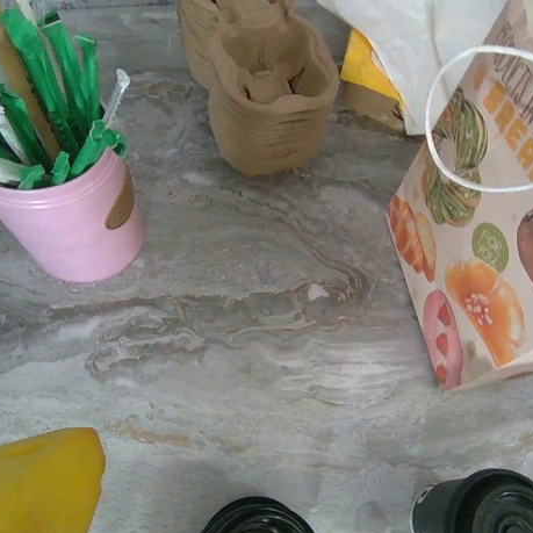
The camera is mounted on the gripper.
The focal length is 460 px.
Question: If this photo were rotated 90 degrees clockwise, would the brown moulded-pulp cup carrier at 275,74 be above or below the dark paper cup at 492,513?
(1) below
(2) above
Answer: 2

Question: From the camera's view, which side of the dark paper cup at 492,513, left or right, is nearer to the gripper?
(1) right
(2) left
Answer: 2

